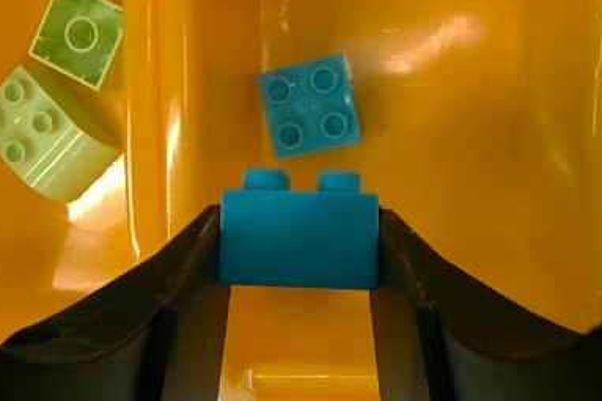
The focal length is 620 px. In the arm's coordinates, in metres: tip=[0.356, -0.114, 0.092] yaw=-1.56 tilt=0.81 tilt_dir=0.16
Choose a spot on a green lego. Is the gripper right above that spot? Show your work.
Green lego: at (32, 120)
Going straight down, the gripper lands at: (298, 221)
Error right in the picture: about -0.112 m
Error up in the picture: about 0.022 m
Picture right, in the arm's axes = (cos(yaw), sin(yaw)) = (cos(-1.56), sin(-1.56)) = (0.011, -1.000)
Picture up, in the arm's axes = (-sin(yaw), cos(yaw)) = (1.000, 0.011)
Move = error right * picture right + error up * picture up = -0.112 * (0.011, -1.000) + 0.022 * (1.000, 0.011) = (0.021, 0.112) m
Goal = tip + move = (0.356, -0.114) + (0.021, 0.112) = (0.377, -0.002) m
Length of the move = sqrt(0.021^2 + 0.112^2) = 0.114 m
Lined up (within 0.02 m)? 0.114 >= 0.02, so no
